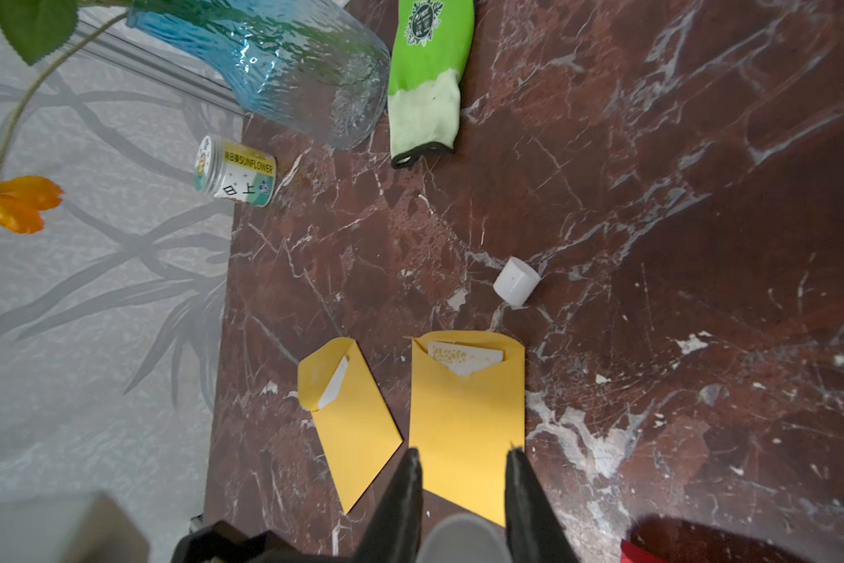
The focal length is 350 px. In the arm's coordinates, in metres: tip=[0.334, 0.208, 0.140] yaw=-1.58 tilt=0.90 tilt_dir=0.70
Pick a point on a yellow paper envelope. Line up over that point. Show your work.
Yellow paper envelope: at (468, 411)
Where the gripper would land: (613, 395)
Gap right in the picture ≈ -0.104 m
Gap up in the picture ≈ -0.021 m
Picture right, in the arm's axes = (cos(yaw), sin(yaw)) = (cos(-1.58), sin(-1.58)) = (-0.009, -1.000)
Picture up, in the arm's axes = (-sin(yaw), cos(yaw)) = (1.000, -0.009)
Move = gap right * picture right + gap up * picture up = -0.104 * (-0.009, -1.000) + (-0.021) * (1.000, -0.009) = (-0.020, 0.104) m
New position = tip + move = (0.334, 0.208) + (-0.020, 0.104) = (0.314, 0.312) m
Length of the move = sqrt((-0.020)^2 + 0.104^2) = 0.106 m
Lined up before moving (within 0.02 m)? 0.106 >= 0.02, so no
